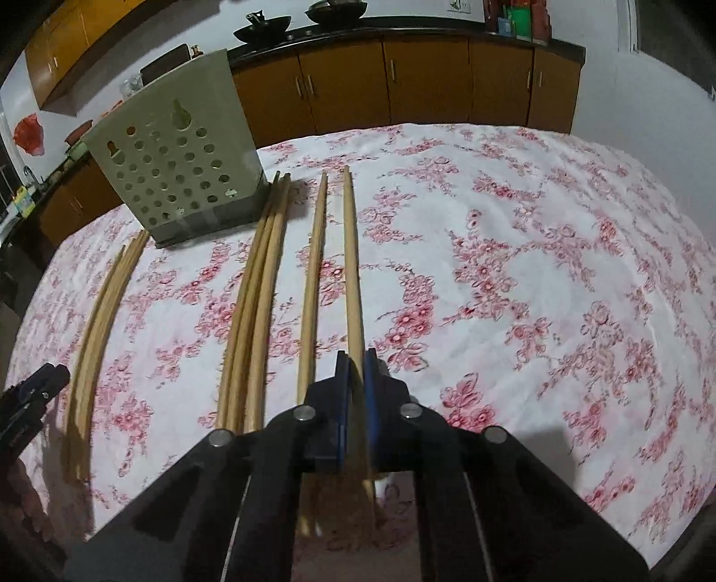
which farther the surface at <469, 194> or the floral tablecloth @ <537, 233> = The surface at <469, 194>
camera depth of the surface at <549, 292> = 13.7 cm
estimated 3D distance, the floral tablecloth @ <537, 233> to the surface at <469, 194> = 6.5 cm
